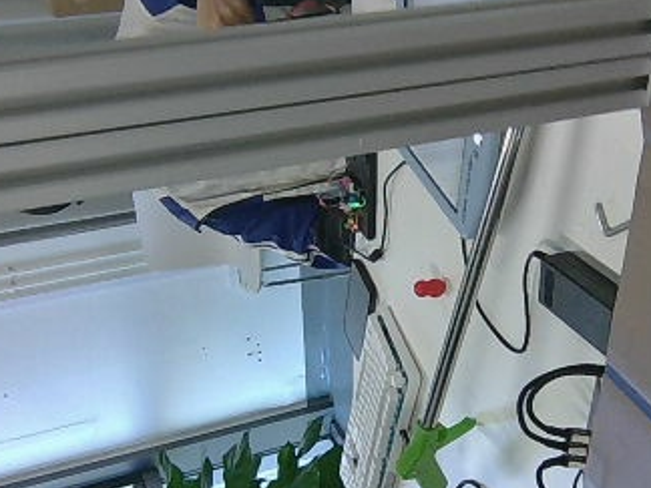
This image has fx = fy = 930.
Along the depth axis, the point at (539,408) lies beyond the point at (625,298) by 26.8 centimetres.
Weighing the point at (378,388) against the point at (175,59) for camera distance, the nearer is the point at (175,59).
The segment joining the point at (175,59) and the point at (597,438) has a length of 43.5 centimetres.
